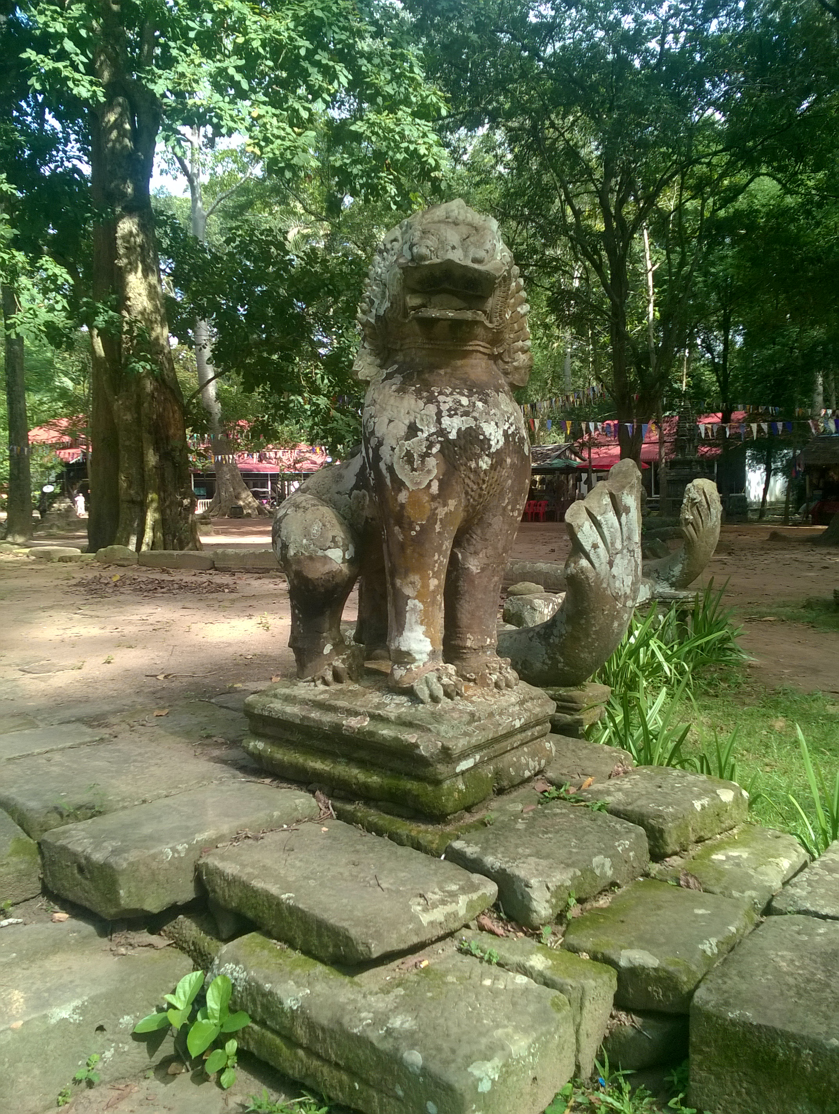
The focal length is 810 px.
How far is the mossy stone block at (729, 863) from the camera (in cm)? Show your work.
Opposite edges: (650, 875), (809, 855)
Real span ≈ 39.4 cm
Apparent span = √((809 - 650)² + (875 - 855)²) = 160 px
Distance from the camera = focal length · real span / apparent span = 810 · 39.4 / 160 = 199.5 cm
